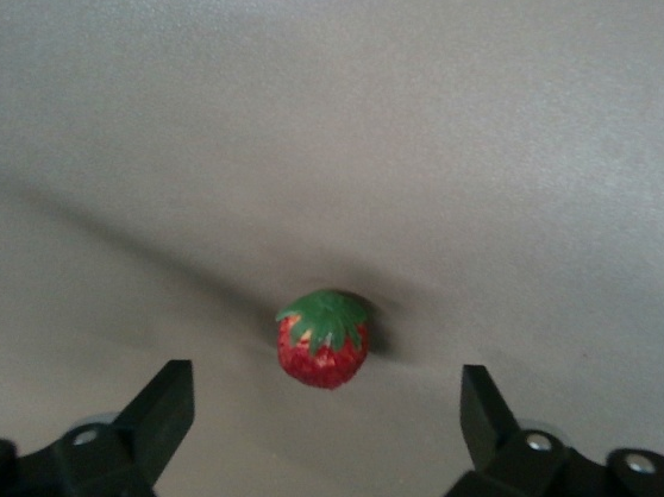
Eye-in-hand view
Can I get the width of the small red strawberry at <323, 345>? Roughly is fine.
30mm

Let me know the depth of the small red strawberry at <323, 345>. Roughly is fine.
147mm

